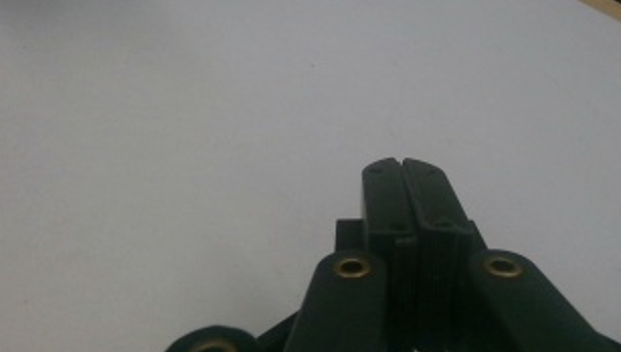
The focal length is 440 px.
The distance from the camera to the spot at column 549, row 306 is 5.8 centimeters.
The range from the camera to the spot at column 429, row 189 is 8.5 centimeters.
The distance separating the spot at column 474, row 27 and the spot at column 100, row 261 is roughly 27.1 centimeters.
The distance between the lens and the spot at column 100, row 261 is 15.4 centimeters.
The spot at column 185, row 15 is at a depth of 27.2 centimeters.
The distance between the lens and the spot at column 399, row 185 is 8.9 centimeters.
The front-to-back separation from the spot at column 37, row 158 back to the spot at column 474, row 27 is 11.6 centimeters.
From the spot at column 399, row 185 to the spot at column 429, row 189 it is 0.7 centimeters.
